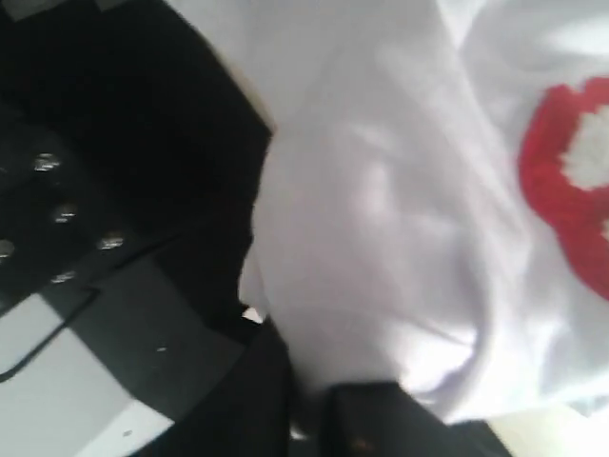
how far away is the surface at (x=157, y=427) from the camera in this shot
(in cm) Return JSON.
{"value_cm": 43.0}
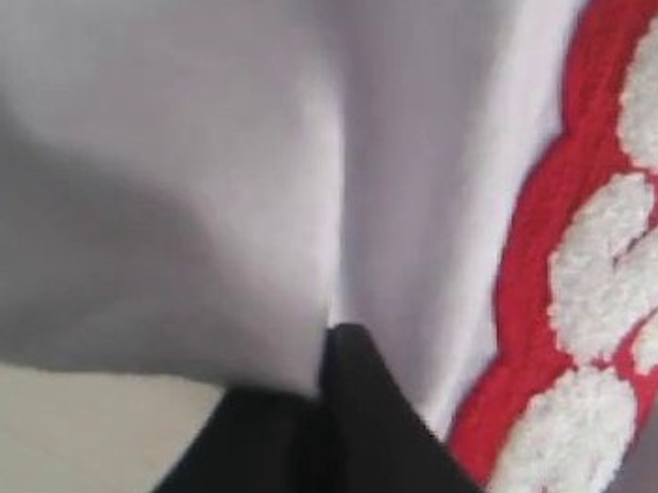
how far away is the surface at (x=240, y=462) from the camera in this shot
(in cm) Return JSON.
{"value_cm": 8.6}
